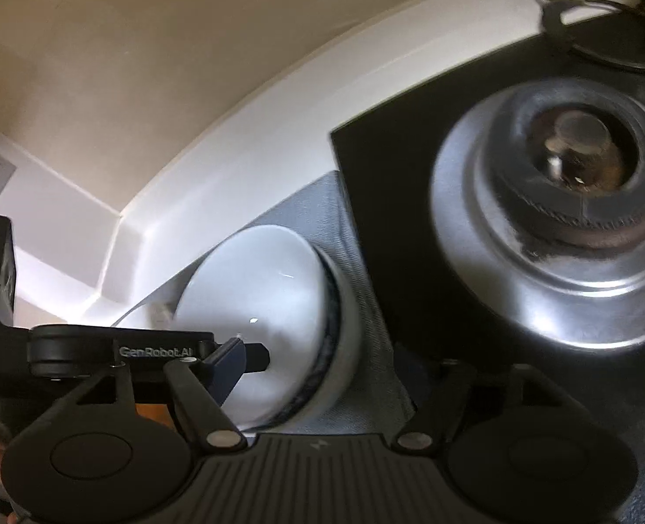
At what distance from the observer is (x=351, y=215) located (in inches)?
9.46

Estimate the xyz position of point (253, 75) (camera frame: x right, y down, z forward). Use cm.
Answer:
(-7.9, -21.3, 32.5)

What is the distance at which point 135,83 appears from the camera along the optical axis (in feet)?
0.976

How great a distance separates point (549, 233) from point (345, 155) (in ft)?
0.625

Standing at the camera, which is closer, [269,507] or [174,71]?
[269,507]

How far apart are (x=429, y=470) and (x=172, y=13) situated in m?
0.397

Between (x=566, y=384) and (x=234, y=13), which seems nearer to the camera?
(x=566, y=384)

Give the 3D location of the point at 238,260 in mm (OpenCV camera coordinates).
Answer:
(-49, -1, 185)

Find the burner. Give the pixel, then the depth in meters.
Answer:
[568,210], 0.116 meters

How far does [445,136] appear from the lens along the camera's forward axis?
0.222 m

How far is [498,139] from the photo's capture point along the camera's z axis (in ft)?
0.499

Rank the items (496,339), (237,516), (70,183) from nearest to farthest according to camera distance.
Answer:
1. (237,516)
2. (496,339)
3. (70,183)

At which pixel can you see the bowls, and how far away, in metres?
(261, 319), 0.181 metres

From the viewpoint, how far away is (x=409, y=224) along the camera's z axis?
208 mm

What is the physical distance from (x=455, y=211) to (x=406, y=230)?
0.114 feet

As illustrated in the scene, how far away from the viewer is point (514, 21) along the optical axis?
230 millimetres

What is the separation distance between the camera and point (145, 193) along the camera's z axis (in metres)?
0.427

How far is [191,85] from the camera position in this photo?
32.0cm

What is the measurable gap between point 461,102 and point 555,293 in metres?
0.174
